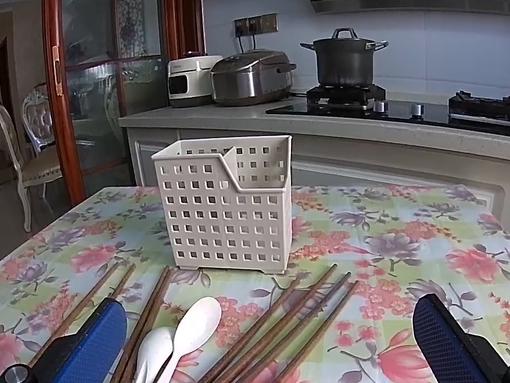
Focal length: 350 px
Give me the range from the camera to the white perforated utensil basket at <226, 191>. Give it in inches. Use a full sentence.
The depth of the white perforated utensil basket at <226, 191> is 14.9 inches.
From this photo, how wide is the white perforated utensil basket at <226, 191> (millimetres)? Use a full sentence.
Width-wise, the white perforated utensil basket at <226, 191> comes in at 149 millimetres.
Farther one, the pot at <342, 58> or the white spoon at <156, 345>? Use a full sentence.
Comparing the white spoon at <156, 345> and the pot at <342, 58>, the more distant object is the pot.
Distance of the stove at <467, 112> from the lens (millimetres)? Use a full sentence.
Along the camera's viewing axis, the stove at <467, 112> is 851 millimetres out.
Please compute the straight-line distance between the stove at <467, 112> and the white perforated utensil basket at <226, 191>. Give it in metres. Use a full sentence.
The distance from the stove at <467, 112> to the white perforated utensil basket at <226, 191> is 0.806 metres.
